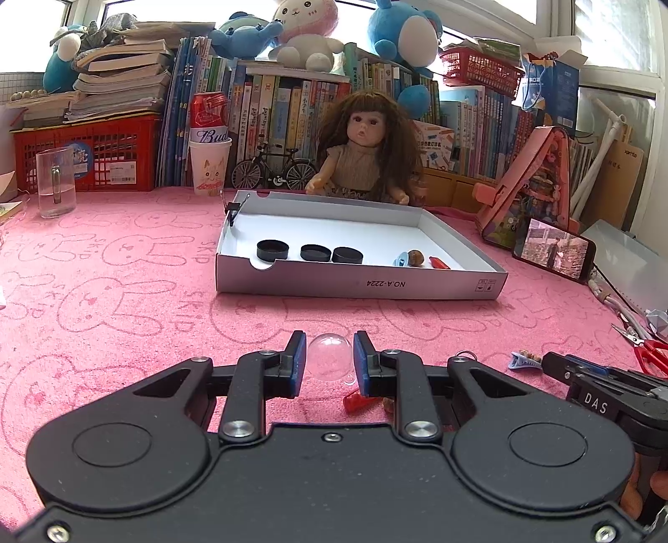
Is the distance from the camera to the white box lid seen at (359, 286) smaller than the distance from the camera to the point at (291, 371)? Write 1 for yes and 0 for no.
0
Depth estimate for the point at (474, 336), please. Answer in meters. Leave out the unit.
0.257
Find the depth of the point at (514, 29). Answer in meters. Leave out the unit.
0.627
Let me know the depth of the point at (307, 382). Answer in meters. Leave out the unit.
0.183
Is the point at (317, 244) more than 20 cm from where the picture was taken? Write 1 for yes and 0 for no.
1
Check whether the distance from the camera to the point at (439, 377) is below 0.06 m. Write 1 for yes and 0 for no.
0
